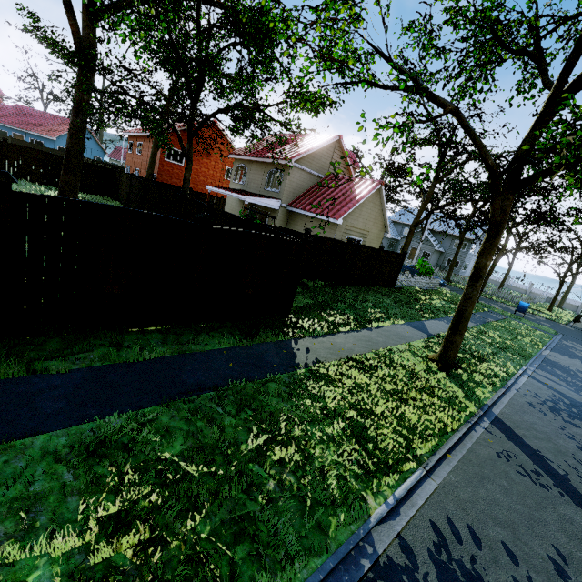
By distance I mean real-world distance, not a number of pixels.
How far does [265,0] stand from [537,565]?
11.1 m

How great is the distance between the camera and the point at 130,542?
2.70 meters

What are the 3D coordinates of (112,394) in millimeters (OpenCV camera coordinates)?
(-2643, 1527, 4305)

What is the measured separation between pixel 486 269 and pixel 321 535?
787 centimetres

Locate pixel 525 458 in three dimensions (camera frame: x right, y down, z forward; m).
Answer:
(4.62, 3.31, 5.74)

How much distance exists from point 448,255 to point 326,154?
34.0 metres

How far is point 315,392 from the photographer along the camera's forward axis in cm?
579

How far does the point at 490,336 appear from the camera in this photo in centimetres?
1413

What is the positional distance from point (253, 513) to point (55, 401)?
3006mm

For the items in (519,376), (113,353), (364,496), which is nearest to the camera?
(364,496)

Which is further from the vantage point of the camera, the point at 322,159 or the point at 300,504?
the point at 322,159

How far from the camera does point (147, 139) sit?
107 ft

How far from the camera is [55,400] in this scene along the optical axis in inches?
155

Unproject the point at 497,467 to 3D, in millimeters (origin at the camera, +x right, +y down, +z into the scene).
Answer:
(3746, 3203, 5270)

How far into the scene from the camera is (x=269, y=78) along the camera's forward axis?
2927 centimetres

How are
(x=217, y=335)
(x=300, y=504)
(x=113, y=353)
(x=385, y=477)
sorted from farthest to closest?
(x=217, y=335), (x=113, y=353), (x=385, y=477), (x=300, y=504)

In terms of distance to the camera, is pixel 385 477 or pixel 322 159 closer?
pixel 385 477

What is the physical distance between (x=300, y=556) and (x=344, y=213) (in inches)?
719

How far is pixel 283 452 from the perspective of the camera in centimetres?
415

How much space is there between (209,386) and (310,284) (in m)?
8.56

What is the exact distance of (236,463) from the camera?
3799 millimetres

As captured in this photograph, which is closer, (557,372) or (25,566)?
(25,566)

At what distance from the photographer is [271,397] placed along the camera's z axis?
17.3ft
